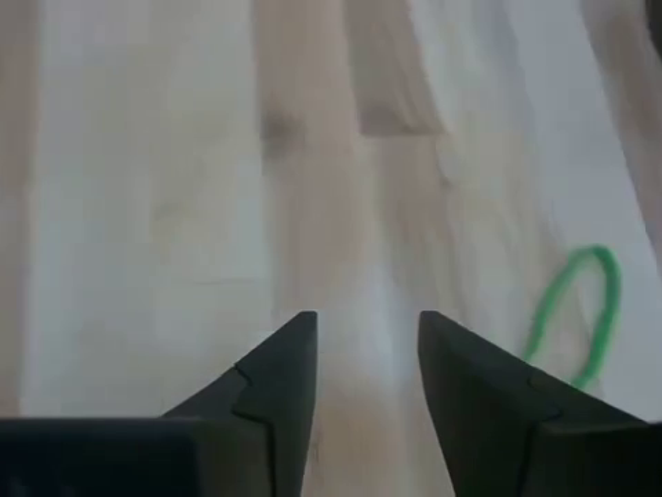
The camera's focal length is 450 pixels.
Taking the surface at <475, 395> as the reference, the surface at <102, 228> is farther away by 0.092 m.
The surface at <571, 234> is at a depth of 0.205 m.
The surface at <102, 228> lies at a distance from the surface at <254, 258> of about 0.058 m.
